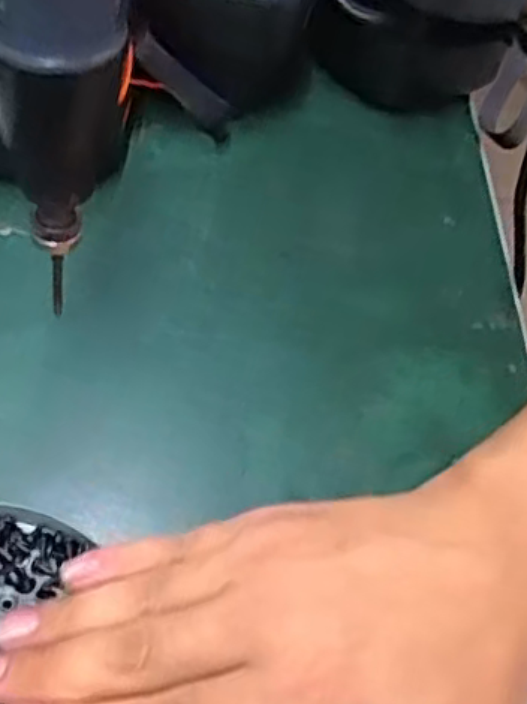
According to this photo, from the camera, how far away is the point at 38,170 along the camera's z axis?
0.699 feet

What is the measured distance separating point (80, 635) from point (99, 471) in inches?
3.62

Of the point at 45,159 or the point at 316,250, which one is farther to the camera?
the point at 316,250

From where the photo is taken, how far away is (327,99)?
54.8 centimetres

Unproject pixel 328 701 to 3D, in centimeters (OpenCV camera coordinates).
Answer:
(1.7, 9.5, 23.4)

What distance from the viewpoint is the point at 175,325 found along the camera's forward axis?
40.2cm

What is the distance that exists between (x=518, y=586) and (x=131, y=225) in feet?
0.872

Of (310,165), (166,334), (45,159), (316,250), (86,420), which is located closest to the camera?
(45,159)

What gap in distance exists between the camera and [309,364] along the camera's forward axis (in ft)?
1.310

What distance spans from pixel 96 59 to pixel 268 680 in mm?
167

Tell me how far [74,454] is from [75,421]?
1.8 centimetres

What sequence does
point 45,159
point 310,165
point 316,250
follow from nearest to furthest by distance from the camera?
point 45,159 < point 316,250 < point 310,165

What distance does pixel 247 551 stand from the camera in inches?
10.48

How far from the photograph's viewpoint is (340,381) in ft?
1.299

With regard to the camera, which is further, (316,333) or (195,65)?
(195,65)

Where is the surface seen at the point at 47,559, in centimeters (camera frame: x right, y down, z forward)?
(-7.6, 7.3, 28.9)

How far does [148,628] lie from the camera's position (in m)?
0.251

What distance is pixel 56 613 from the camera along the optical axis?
26.1 cm

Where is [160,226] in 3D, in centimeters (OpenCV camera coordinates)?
(-5.5, -6.5, 44.9)

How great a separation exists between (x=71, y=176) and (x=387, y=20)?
35.1cm

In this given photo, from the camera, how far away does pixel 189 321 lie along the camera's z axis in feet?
1.330

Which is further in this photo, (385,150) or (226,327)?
(385,150)

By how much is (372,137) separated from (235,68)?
10.0 cm
